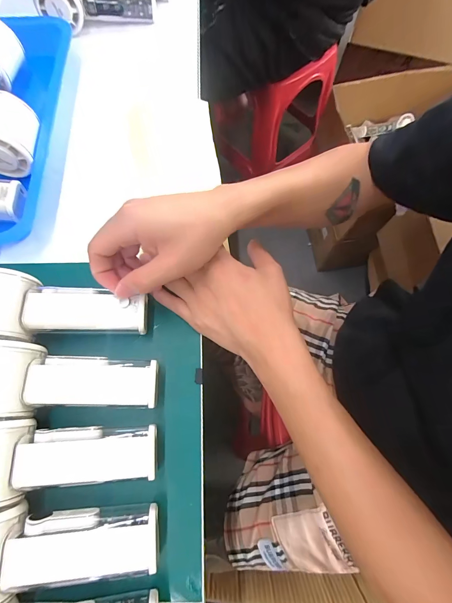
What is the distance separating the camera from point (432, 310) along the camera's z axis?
0.299 m

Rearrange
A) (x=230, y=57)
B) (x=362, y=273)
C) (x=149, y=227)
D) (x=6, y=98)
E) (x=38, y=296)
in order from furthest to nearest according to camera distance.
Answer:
(x=362, y=273) > (x=230, y=57) > (x=6, y=98) > (x=38, y=296) > (x=149, y=227)

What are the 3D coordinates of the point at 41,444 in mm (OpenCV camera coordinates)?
(-139, 108, 202)

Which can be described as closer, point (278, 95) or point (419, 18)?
point (278, 95)

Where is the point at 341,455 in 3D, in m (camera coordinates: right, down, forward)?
(0.077, 0.104, 0.195)

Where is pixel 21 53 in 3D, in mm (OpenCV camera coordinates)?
(-256, -306, 361)

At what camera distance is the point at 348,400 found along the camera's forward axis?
40.1cm

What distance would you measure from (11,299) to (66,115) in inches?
9.52

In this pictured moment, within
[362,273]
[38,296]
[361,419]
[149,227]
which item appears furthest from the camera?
[362,273]

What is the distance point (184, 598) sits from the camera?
0.665 feet

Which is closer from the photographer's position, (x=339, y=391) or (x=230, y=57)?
(x=339, y=391)

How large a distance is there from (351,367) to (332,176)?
0.242 meters

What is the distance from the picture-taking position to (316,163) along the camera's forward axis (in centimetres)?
30.5

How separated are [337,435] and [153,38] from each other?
0.567m

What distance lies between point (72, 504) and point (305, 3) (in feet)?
3.212

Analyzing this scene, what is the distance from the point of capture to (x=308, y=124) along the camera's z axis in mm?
1212

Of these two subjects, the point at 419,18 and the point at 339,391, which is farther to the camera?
the point at 419,18

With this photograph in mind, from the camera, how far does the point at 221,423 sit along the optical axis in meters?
0.826

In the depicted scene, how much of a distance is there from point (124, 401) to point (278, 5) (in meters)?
0.873

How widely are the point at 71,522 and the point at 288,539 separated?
330 millimetres

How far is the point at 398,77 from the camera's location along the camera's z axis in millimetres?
899

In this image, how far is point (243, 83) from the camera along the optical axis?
2.662 ft

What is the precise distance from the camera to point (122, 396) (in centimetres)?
22.8
